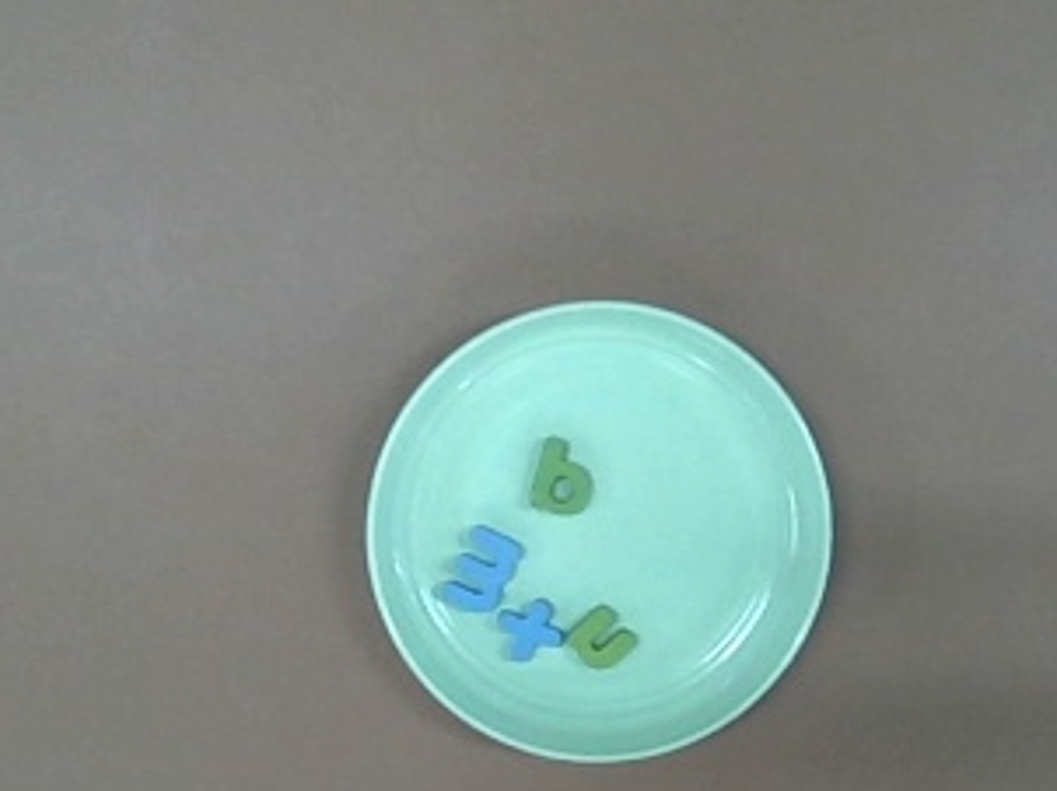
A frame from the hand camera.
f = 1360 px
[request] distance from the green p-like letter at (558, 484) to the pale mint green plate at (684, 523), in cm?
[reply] Roughly 6 centimeters
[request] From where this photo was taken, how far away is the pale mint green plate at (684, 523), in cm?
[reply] Roughly 61 centimeters
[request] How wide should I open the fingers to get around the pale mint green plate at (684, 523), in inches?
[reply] Roughly 8 inches
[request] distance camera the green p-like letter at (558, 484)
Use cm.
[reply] Roughly 60 centimeters
